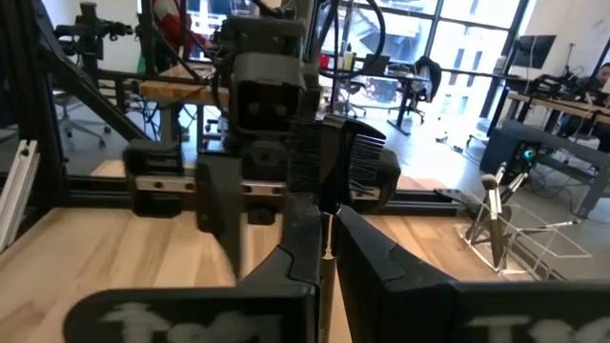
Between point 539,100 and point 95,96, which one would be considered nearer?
point 95,96

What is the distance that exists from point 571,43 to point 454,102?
4.781ft

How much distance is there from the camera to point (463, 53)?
4545 millimetres

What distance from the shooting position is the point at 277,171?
0.216 meters

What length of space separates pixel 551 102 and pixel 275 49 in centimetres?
374.5

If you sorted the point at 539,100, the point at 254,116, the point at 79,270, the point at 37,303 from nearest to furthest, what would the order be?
the point at 254,116, the point at 37,303, the point at 79,270, the point at 539,100

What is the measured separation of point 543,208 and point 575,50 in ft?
6.559

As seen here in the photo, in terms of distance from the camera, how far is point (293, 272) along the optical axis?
0.206ft

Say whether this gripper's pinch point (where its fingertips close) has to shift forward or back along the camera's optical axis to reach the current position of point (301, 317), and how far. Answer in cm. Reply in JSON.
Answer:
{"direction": "back", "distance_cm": 7.4}

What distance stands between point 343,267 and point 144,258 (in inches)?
15.11

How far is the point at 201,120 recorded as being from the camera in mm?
2511

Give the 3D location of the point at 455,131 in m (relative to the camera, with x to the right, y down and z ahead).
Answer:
(2.097, -0.509, 4.256)

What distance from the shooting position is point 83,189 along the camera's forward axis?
1.634 feet

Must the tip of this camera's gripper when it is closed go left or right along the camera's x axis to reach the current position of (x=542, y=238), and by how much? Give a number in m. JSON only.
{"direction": "right", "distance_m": 0.327}

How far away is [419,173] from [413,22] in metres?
2.563

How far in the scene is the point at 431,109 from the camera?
4.658 m

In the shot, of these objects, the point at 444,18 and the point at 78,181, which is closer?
the point at 78,181

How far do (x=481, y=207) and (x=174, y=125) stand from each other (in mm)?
1406

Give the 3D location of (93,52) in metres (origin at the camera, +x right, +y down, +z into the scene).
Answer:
(-0.940, -0.516, 1.377)

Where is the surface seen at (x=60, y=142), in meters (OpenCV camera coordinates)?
(-0.352, -0.037, 0.444)

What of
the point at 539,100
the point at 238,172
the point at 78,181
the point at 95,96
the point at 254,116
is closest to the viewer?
the point at 238,172

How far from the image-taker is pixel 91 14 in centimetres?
136.1

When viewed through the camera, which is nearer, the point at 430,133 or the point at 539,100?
the point at 539,100

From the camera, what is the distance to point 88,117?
9.732 feet

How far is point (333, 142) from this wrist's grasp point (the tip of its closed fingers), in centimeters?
3.9

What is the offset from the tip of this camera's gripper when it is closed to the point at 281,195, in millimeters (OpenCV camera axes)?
(-26, 1, 107)

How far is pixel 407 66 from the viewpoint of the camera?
14.408 feet
